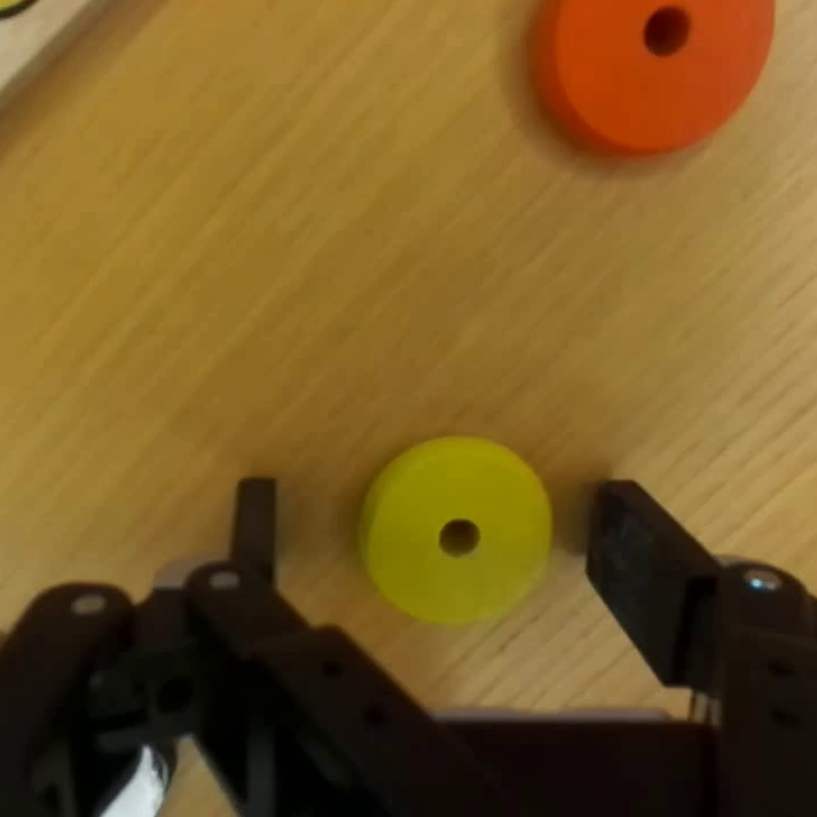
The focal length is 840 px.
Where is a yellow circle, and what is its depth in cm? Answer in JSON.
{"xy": [457, 509], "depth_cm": 15.6}
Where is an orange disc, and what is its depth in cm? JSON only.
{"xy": [651, 56], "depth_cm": 13.4}
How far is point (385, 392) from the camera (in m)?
0.16
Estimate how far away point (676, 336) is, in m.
0.16
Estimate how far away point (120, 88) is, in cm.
14.2
